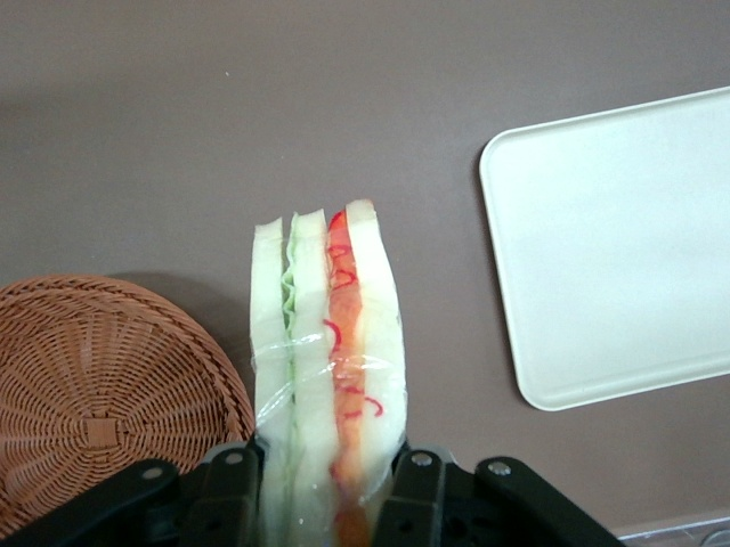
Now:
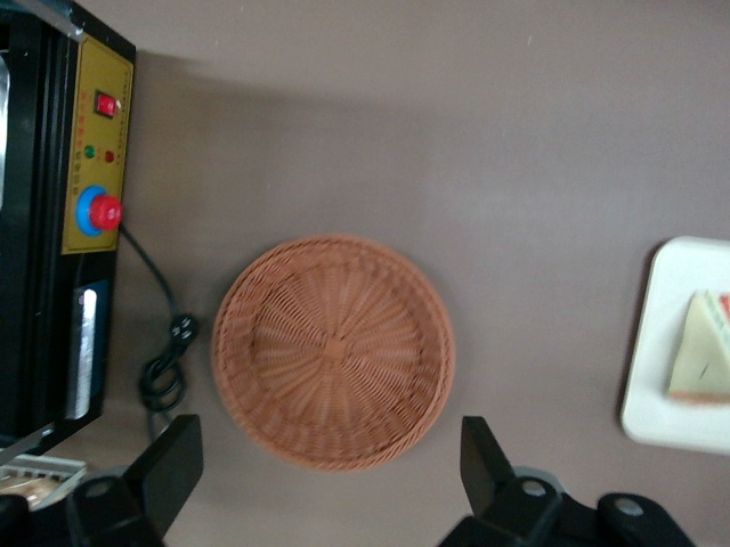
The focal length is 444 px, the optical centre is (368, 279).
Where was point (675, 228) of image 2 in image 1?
[493, 122]
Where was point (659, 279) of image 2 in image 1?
[498, 193]
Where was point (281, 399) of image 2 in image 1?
hidden
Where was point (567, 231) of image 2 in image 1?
[356, 172]
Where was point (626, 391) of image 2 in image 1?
[513, 353]
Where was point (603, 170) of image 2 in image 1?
[372, 76]
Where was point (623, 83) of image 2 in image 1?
out of view
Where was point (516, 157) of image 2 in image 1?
[252, 98]
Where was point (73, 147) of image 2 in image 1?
out of view
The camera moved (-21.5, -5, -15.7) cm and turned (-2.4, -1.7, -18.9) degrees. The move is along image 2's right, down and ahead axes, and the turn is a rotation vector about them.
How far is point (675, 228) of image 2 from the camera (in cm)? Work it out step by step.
In image 1: (493, 122)
Lens distortion: small
Without the rotation = (493, 122) rotated by (2.4, 1.7, 18.9) degrees = (557, 152)
Parallax in x = 557 - 675 = -118 px
Pixels from centre = 557 - 368 = 189 px
Depth = (focal length × move right - pixels from centre × move ahead) / parallax = (444 × (-21.5) - 189 × (-15.7)) / (-118) = (-9546 - (-2967.3)) / (-118) = -6578.7 / (-118) = 55.8 cm
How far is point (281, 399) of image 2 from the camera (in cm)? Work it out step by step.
In image 1: hidden, so can't triangulate
Estimated depth ≈ 58.2 cm
